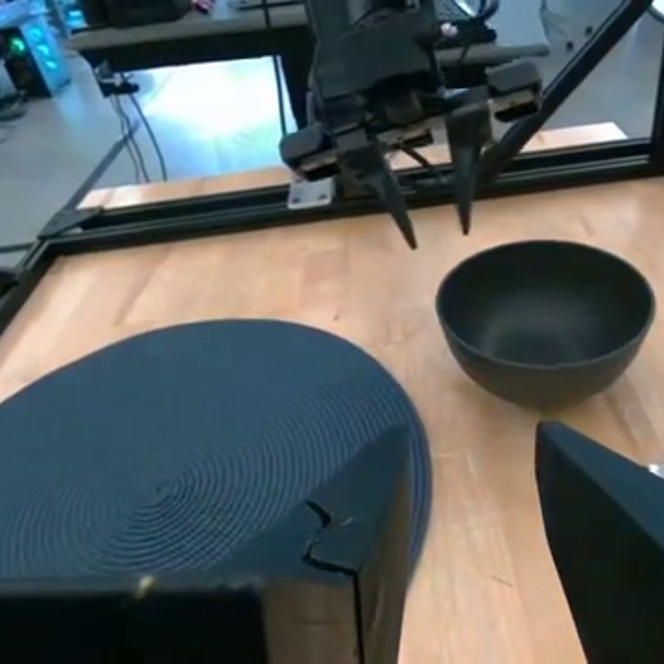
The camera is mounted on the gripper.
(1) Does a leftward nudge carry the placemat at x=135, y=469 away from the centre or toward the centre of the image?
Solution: away from the centre
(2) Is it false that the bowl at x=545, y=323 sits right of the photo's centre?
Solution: no
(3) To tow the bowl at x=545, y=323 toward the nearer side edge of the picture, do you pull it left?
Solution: no
